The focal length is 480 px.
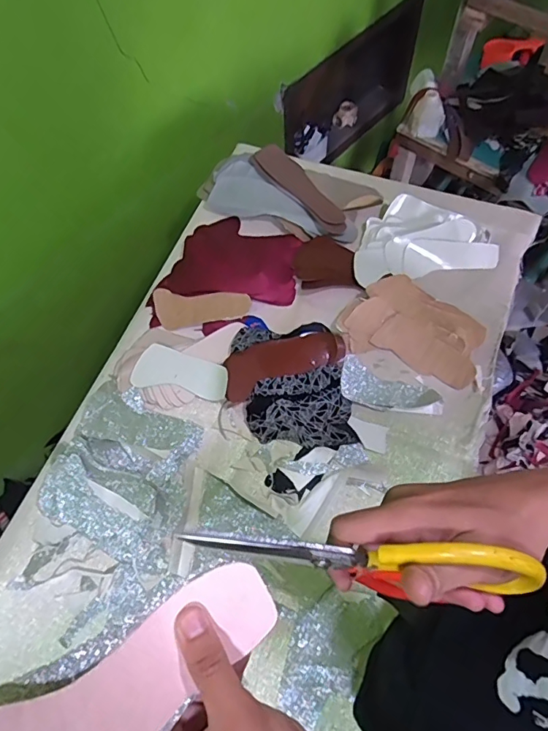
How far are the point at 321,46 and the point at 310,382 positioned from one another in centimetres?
98.6

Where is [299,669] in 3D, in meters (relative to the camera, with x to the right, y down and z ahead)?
(0.033, 0.382, 0.600)

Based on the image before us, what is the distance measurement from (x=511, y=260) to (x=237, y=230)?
50.8 cm

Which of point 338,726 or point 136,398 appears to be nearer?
point 338,726

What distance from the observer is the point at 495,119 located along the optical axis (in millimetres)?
1091

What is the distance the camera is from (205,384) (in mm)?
753

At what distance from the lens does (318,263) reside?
2.835ft

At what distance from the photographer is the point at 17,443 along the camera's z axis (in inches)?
55.67

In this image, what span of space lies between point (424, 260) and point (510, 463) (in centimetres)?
88.2

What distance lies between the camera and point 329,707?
1.908 ft

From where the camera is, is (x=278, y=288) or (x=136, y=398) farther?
(x=278, y=288)

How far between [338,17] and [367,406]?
41.28 inches

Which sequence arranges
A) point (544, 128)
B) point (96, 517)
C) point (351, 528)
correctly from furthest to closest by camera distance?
point (544, 128)
point (96, 517)
point (351, 528)

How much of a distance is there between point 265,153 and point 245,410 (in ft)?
1.749

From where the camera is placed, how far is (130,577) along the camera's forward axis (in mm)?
653

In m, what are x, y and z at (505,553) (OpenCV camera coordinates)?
(0.124, 0.100, 0.255)

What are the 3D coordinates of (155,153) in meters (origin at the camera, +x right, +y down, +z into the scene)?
(-0.270, -0.485, 1.096)

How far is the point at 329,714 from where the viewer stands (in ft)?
1.898

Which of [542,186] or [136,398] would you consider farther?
[542,186]

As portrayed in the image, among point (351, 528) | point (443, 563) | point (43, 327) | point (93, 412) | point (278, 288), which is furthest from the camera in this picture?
point (43, 327)

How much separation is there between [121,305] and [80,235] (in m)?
0.299

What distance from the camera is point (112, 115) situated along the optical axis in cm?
96.6

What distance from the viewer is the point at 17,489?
1458 millimetres
